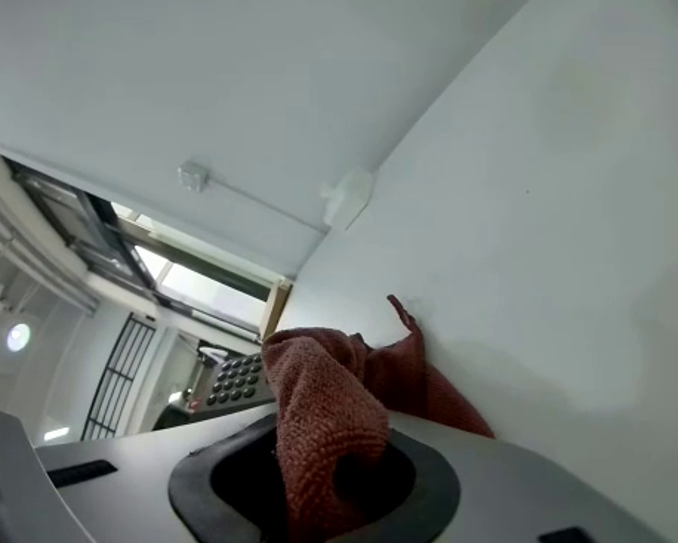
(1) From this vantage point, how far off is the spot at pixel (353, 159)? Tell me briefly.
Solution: Relative to the camera, the spot at pixel (353, 159) sits at a depth of 493 mm.
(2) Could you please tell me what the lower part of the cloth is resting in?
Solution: The lower part of the cloth is resting in an opening with a thick black rim.
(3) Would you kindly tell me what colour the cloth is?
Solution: The cloth is a reddish brown.
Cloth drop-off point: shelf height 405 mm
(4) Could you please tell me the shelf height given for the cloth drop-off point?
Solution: The shelf height given is 405 mm.
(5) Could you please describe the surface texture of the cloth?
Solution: The cloth has a nubbly, looped texture, like a terry towel.
